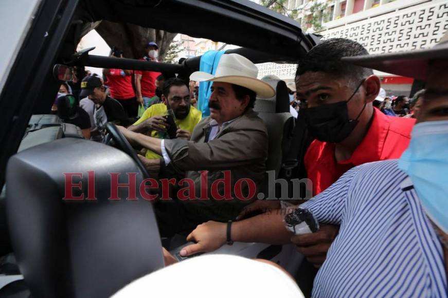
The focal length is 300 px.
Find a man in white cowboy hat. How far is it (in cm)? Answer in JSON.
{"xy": [220, 145], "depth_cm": 107.9}
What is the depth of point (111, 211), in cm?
46.3
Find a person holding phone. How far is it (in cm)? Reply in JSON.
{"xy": [169, 115], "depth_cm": 159.6}
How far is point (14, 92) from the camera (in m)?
0.57
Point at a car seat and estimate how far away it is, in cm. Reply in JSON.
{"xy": [276, 127], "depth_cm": 125.7}
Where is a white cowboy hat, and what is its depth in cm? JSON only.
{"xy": [237, 74], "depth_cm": 122.2}
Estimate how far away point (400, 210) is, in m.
0.60
